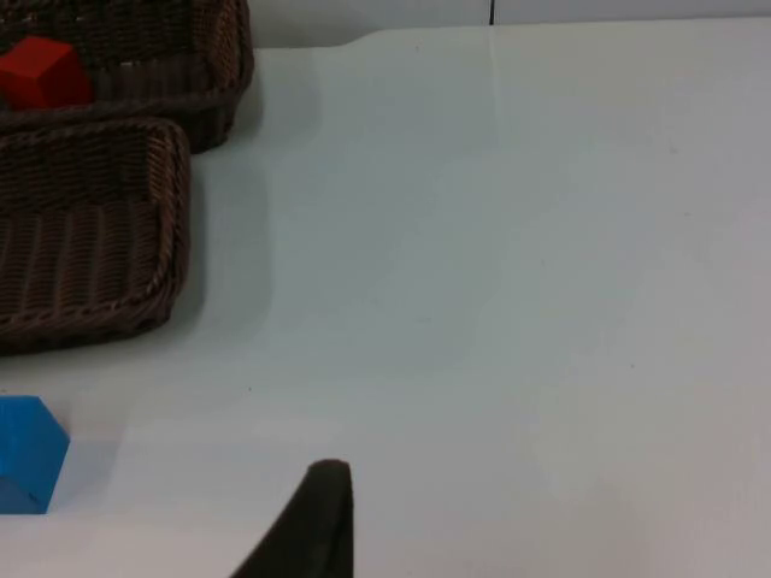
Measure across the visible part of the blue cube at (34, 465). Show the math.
True span ≈ 6.6 cm
Edges: (34, 396), (34, 513)
Span in the image = 513 - 396 = 117 px
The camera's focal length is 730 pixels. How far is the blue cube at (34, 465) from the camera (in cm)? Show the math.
Depth = focal length × true span / span in the image = 730 × 6.6 / 117 = 41.2 cm
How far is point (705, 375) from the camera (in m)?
0.45
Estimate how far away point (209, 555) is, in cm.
39.6
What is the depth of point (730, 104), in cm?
62.8
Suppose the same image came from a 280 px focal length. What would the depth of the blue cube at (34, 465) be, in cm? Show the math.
Depth = focal length × true span / span in the image = 280 × 6.6 / 117 = 15.8 cm
